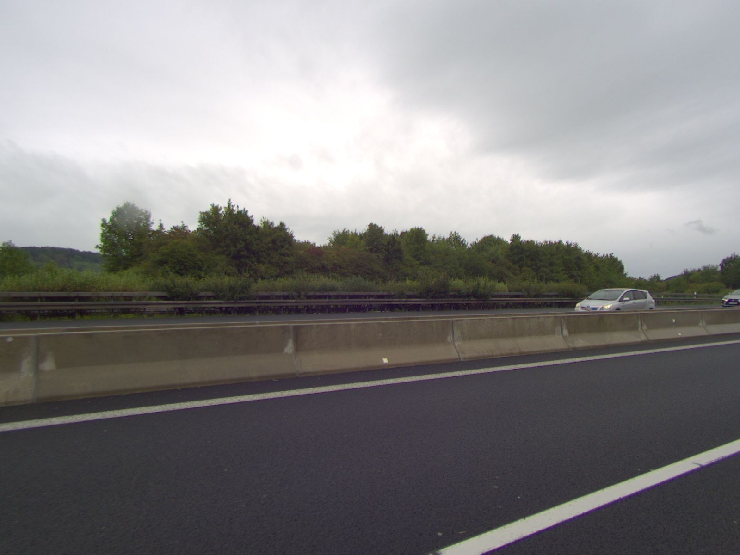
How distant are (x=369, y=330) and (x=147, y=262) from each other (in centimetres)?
4063

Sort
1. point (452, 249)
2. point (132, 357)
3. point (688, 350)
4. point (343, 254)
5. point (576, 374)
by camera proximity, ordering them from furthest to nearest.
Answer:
point (452, 249), point (343, 254), point (688, 350), point (576, 374), point (132, 357)

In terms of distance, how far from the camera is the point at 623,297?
2248cm

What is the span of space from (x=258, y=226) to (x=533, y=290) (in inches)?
1196

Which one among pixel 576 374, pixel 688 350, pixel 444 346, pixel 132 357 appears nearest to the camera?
pixel 132 357

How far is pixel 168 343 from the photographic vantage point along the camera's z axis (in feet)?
21.0

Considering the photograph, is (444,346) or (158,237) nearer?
(444,346)

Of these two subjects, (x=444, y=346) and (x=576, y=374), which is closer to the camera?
(x=576, y=374)

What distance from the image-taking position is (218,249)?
47.6 meters

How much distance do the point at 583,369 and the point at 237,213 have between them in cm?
4480

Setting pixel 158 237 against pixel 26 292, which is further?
pixel 158 237

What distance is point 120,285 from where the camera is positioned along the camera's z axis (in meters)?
19.9

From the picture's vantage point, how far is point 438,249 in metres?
71.0

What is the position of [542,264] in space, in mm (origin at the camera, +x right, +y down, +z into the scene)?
(30118, -2160, 81269)

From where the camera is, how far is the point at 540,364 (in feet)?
27.7

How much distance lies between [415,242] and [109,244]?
129 feet

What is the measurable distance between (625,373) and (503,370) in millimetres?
1975

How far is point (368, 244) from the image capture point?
61.5 metres

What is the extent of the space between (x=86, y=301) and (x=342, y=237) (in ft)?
176

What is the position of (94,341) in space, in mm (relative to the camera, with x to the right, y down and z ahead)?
(-3674, 821, 5914)

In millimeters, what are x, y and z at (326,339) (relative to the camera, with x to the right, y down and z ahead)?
(-748, 1020, 7786)

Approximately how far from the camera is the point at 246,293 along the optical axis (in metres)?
22.7

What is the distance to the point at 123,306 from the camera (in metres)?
20.4
